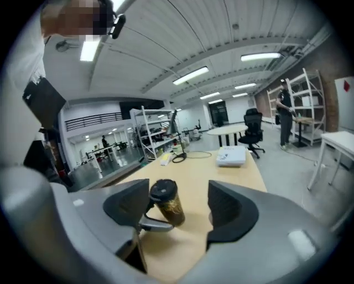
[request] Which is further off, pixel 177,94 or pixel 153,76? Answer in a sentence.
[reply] Comparing pixel 153,76 and pixel 177,94, the more distant object is pixel 177,94.
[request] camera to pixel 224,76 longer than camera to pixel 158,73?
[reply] yes
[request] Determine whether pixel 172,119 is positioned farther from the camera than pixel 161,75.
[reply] no
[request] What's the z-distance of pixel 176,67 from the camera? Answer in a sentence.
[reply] The depth of pixel 176,67 is 6.3 feet.
